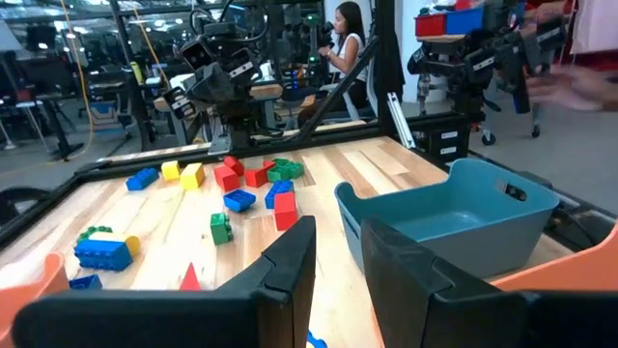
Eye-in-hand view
What lateral and vertical jog brings the TCP onto the line toward the blue block at column 101, row 254?
(A) right by 0.246 meters; down by 0.144 meters
(B) right by 0.246 meters; up by 0.144 meters
(C) left by 0.246 meters; down by 0.144 meters
(D) left by 0.246 meters; up by 0.144 meters
-> (C)
teleop check: sideways distance from claw to the red block at column 286, row 214?
(A) left by 0.043 meters
(B) right by 0.043 meters
-> (A)
I need to center on the green block at column 219, row 220. Shift left or right?
(A) left
(B) right
-> (A)
